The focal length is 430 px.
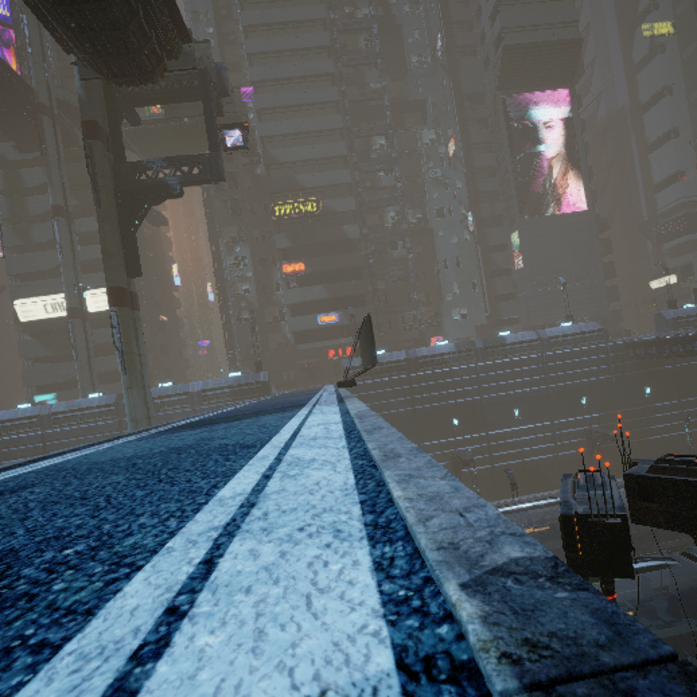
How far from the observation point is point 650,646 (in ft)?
2.00

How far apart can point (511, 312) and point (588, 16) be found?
196ft

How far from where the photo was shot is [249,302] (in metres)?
47.7

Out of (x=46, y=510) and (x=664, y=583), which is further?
(x=664, y=583)

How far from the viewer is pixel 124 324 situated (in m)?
23.6

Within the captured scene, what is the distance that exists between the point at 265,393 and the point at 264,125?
29.7m

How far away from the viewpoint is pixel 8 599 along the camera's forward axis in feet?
4.15

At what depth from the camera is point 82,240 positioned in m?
49.4

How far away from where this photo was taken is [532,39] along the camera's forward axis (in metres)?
47.8

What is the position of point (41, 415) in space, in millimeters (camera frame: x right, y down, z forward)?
(-24870, 5486, 35694)

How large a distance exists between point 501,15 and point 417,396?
4282cm

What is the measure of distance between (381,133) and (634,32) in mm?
47380

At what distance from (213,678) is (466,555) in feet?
1.95

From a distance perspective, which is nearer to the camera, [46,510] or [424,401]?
[46,510]

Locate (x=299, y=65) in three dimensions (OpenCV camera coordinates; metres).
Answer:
(-5.15, -30.25, 48.16)

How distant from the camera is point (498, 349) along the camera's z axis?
37.4 meters

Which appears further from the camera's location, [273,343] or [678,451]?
[273,343]

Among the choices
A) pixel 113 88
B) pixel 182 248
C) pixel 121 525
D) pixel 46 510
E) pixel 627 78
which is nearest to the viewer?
pixel 121 525

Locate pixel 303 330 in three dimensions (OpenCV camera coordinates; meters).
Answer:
(-4.72, -1.85, 46.33)

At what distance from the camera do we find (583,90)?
7848 centimetres

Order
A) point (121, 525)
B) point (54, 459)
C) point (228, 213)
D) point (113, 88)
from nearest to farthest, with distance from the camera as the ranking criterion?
point (121, 525)
point (54, 459)
point (113, 88)
point (228, 213)

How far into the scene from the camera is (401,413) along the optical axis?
36.3 m

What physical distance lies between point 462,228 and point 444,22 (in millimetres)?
25701
